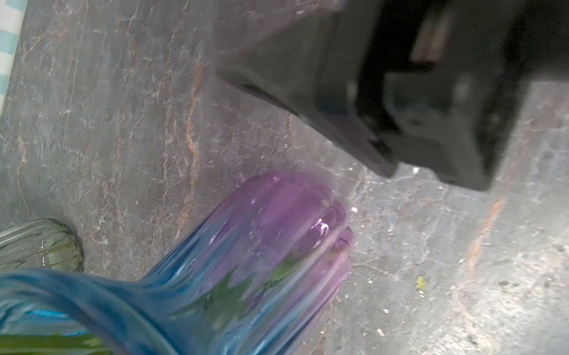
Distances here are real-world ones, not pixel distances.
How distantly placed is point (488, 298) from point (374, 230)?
8.9 cm

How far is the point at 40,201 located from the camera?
15.60 inches

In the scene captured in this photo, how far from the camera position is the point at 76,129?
1.202 feet

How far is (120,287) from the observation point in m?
0.09

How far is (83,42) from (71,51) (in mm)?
23

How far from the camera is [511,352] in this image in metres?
0.26

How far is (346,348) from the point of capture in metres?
0.29

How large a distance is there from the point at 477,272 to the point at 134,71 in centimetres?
36.0

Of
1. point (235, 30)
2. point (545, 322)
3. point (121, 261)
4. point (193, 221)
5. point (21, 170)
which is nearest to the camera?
point (545, 322)

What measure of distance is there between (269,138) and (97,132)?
22.0cm

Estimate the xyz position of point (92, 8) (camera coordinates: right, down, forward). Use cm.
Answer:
(-22.1, -18.1, 34.7)

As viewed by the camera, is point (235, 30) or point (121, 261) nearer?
point (235, 30)

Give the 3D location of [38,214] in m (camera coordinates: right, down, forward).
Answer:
(-0.352, 0.048, 0.399)

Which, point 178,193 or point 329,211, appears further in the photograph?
point 178,193

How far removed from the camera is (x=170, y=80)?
0.32 metres

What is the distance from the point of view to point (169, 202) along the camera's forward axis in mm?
334

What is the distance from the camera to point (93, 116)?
0.36 metres

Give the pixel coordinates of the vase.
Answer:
[284,236]
